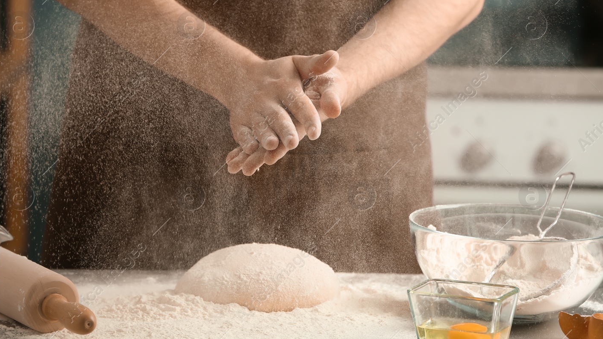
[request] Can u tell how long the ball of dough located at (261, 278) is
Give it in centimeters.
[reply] 20.7
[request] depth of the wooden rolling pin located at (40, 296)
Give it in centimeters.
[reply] 116.0
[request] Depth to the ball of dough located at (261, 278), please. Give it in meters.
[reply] 1.258
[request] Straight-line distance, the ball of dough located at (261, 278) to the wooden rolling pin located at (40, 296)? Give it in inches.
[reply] 11.3
